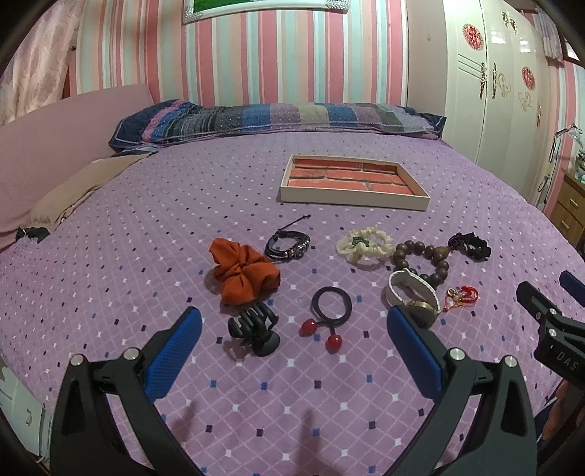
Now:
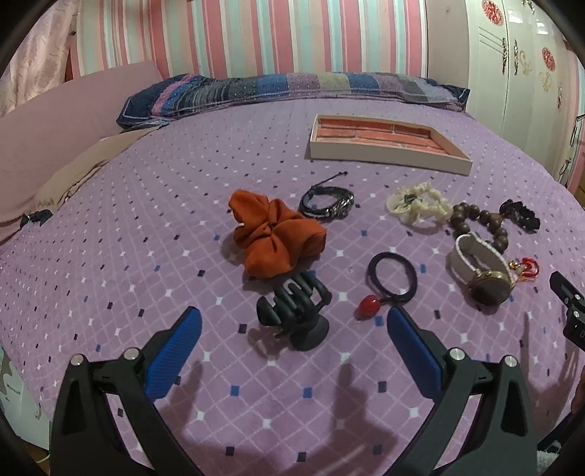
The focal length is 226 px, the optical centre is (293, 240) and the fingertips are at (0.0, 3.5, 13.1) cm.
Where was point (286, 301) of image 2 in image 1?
[246, 321]
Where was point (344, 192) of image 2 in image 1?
[302, 236]
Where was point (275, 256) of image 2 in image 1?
[242, 290]
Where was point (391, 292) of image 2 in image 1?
[328, 317]
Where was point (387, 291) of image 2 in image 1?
[325, 316]
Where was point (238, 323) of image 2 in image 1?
[216, 336]
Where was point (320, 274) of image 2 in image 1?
[276, 302]
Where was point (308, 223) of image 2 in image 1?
[266, 266]
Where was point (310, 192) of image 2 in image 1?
[275, 235]
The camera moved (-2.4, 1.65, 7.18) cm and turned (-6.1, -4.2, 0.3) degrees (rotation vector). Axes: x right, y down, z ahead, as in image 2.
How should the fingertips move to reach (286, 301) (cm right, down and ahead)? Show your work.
In image 1: (246, 321)
Lens distortion: too large to triangulate
Depth ≈ 13.2 cm
Right of the camera = (x − centre x) × depth / focal length = (286 − 293) × 13.2 / 226 = -0.4 cm
Down from the camera = (y − centre y) × depth / focal length = (301 − 240) × 13.2 / 226 = 3.6 cm
From the fingertips = (right, down, depth) − fingertips = (-0.4, 3.6, 13.2) − (0.0, 3.5, 13.1) = (-0.4, 0.1, 0.1) cm
Would the fingertips close on that exact spot? yes
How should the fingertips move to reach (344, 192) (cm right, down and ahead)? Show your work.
In image 1: (302, 236)
Lens distortion: too large to triangulate
Depth ≈ 26.9 cm
Right of the camera ≈ 6.3 cm
Down from the camera ≈ -5.9 cm
From the fingertips = (right, down, depth) − fingertips = (6.3, -5.9, 26.9) − (0.0, 3.5, 13.1) = (6.3, -9.4, 13.8) cm
Would the fingertips close on that exact spot? no
